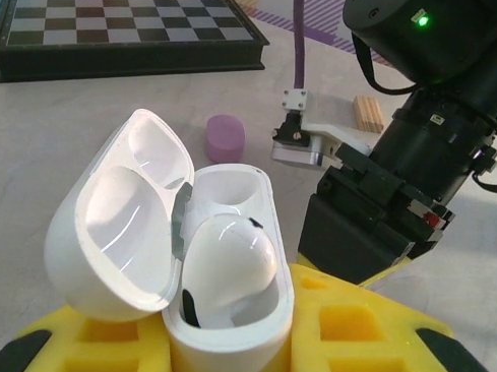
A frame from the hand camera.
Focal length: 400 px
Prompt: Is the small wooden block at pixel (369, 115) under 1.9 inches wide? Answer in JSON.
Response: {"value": true}

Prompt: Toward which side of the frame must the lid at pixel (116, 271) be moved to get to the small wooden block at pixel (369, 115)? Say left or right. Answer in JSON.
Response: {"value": "right"}

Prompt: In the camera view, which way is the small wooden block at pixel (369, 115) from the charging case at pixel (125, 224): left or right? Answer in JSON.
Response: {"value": "right"}

